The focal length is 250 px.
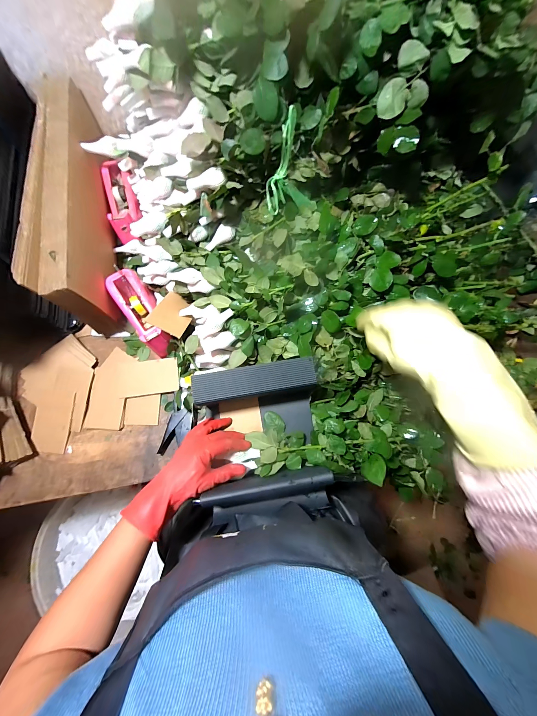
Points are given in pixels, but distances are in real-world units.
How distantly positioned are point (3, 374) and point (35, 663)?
20.86 inches

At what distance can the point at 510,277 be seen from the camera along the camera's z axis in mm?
696

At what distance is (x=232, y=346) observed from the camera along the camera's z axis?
52.3 cm

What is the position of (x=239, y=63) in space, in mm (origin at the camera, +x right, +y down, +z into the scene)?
(-51, -512, 440)

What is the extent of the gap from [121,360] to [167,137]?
0.49 meters

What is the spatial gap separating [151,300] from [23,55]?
1.876 feet

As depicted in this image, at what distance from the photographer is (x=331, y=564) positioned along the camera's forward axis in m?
0.24

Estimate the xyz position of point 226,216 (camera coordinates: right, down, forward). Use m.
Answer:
(-0.094, -0.317, 0.567)

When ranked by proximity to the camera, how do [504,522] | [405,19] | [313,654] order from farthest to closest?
[405,19] > [504,522] > [313,654]

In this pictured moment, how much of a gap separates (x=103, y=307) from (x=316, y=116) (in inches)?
22.22

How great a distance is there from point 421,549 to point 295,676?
150.6 centimetres

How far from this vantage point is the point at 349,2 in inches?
15.07

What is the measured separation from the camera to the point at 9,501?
0.56 meters

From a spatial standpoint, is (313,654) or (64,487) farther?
(64,487)

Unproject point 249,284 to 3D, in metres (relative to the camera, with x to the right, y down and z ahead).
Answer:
(-0.037, -0.143, 0.493)

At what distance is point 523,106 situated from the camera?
45.6cm

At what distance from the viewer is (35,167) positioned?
48.2 cm

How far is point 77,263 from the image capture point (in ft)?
1.56

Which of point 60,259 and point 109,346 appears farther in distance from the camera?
point 109,346

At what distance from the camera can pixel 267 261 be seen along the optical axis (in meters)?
0.56

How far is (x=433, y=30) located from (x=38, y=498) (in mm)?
1131

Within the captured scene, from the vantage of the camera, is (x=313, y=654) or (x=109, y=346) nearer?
(x=313, y=654)

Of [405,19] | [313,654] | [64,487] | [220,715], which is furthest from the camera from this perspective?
[64,487]
